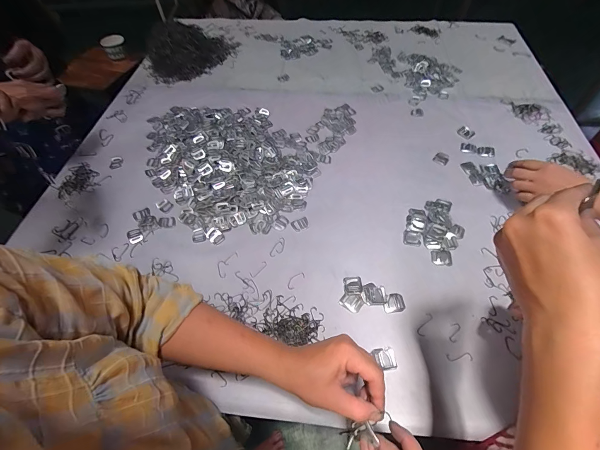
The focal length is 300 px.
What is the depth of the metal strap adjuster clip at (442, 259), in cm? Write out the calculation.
Opposite edges: (431, 258), (452, 258)
Actual size ≈ 3.8 cm
Apparent size = 452 - 431 = 21 px
Distance from the camera = focal length * actual size / apparent size = 300 * 3.8 / 21 = 54.3 cm
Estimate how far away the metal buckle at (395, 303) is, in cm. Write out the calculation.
Opposite edges: (383, 306), (405, 306)
Actual size ≈ 3.7 cm
Apparent size = 405 - 383 = 22 px
Distance from the camera = focal length * actual size / apparent size = 300 * 3.7 / 22 = 50.5 cm
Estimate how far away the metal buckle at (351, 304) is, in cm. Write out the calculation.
Opposite edges: (343, 294), (361, 307)
Actual size ≈ 3.7 cm
Apparent size = sqrt((361 - 343)^2 + (307 - 294)^2) = 22 px
Distance from the camera = focal length * actual size / apparent size = 300 * 3.7 / 22 = 50.5 cm
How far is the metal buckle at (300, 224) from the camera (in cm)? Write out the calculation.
Opposite edges: (292, 227), (308, 221)
Actual size ≈ 3.4 cm
Apparent size = sqrt((308 - 292)^2 + (227 - 221)^2) = 17 px
Distance from the camera = focal length * actual size / apparent size = 300 * 3.4 / 17 = 60.0 cm
